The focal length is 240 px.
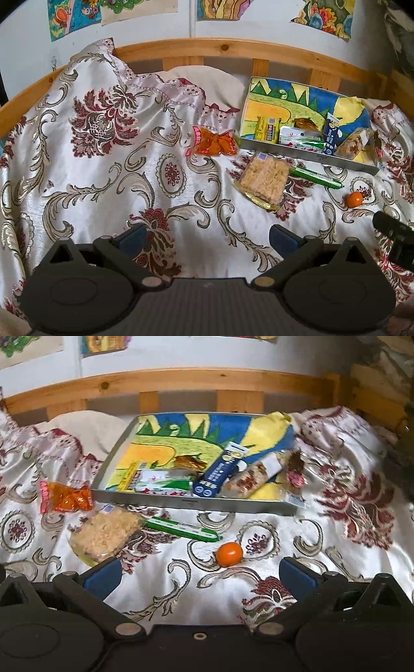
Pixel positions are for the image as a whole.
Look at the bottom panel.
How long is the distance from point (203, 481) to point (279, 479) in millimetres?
127

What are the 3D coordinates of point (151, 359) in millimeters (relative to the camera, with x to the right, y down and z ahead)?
(-142, -371, 537)

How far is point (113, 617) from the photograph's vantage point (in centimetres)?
6.0

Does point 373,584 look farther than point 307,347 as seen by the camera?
No

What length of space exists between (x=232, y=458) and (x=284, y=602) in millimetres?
289

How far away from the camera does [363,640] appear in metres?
0.045

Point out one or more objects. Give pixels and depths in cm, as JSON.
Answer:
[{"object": "green stick pack", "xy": [181, 528], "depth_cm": 34.6}, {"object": "metal tray", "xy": [191, 501], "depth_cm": 37.1}, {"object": "small orange fruit", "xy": [229, 553], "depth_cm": 28.9}, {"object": "orange candy bag", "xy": [66, 497], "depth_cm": 38.3}]

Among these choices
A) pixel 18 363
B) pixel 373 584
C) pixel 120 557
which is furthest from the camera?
pixel 18 363

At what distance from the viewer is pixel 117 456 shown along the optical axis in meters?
0.479

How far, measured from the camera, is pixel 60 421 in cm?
49.3

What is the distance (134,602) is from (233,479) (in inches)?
8.98

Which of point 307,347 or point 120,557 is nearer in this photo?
point 120,557

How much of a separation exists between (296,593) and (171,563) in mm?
218

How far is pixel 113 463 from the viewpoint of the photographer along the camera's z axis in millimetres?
466

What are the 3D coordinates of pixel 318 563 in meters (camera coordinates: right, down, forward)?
(0.135, 0.073, 0.269)

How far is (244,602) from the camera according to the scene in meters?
0.227

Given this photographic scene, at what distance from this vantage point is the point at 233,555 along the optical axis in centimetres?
28.9

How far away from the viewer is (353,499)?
1.158 ft
